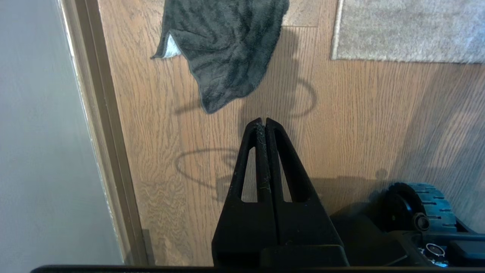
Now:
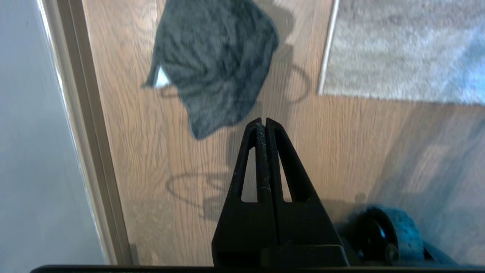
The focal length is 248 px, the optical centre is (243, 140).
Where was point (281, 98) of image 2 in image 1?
[293, 64]
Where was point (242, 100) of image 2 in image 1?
[253, 68]
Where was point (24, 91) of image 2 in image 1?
[35, 50]
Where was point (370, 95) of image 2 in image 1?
[388, 57]
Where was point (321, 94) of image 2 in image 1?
[335, 58]
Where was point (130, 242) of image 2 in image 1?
[143, 227]
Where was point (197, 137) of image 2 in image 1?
[208, 111]
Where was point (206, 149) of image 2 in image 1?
[218, 124]
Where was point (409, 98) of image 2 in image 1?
[430, 58]
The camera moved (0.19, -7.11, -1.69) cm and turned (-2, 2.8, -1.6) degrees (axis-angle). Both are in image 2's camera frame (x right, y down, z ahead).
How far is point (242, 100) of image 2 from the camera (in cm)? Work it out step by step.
In image 1: (253, 68)
Lens distortion: small
With the camera's turn undone = (253, 68) rotated by (2, -2.8, 1.6) degrees = (243, 59)
Disparity in y = 59 - 100 = -41 px
Pixels from centre = 59 - 140 = -81 px
Depth = (focal length × move down - pixels from centre × move ahead) / disparity = (248 × (-7.11) - (-81) × (-1.69)) / (-41) = (-1763.28 - 136.89) / (-41) = -1900.17 / (-41) = 46.3 cm
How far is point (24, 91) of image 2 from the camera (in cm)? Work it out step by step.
In image 1: (35, 50)
Lens distortion: small
With the camera's turn undone = (35, 50) rotated by (2, -2.8, 1.6) degrees = (13, 30)
Disparity in y = 30 - 91 = -61 px
Pixels from centre = 30 - 140 = -110 px
Depth = (focal length × move down - pixels from centre × move ahead) / disparity = (248 × (-7.11) - (-110) × (-1.69)) / (-61) = (-1763.28 - 185.9) / (-61) = -1949.18 / (-61) = 32.0 cm
